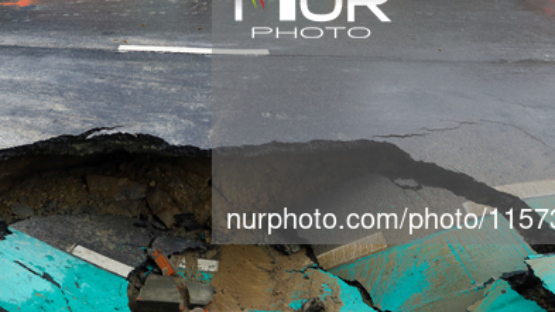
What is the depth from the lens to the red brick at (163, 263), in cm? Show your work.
Opposite edges: (151, 248), (170, 275)
Physical span across the view ≈ 23.4 cm
Span in pixels = √((170 − 151)² + (275 − 248)²) = 33 px
Focal length ≈ 400 px
Distance = focal length × physical span ÷ span in pixels = 400 × 23.4 ÷ 33 = 283.6 cm
